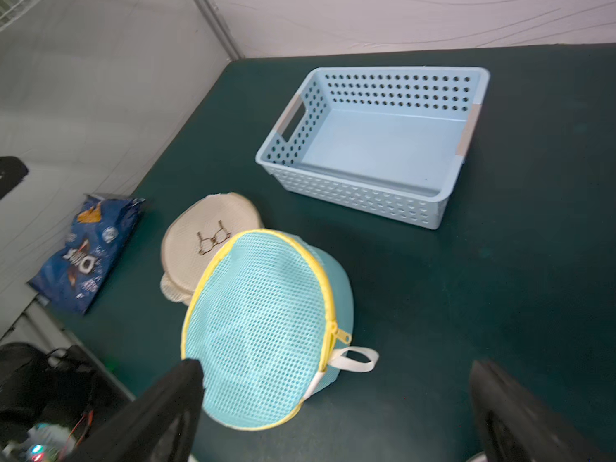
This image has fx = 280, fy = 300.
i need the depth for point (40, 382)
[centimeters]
Approximately 39.3 centimeters

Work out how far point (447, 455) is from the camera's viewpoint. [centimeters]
Approximately 26.5 centimeters

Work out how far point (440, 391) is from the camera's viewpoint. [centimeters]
Approximately 28.9 centimeters

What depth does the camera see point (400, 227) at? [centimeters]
Approximately 39.1 centimeters

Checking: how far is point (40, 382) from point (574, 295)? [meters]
Approximately 0.640 meters

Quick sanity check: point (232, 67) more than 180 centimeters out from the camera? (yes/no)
No

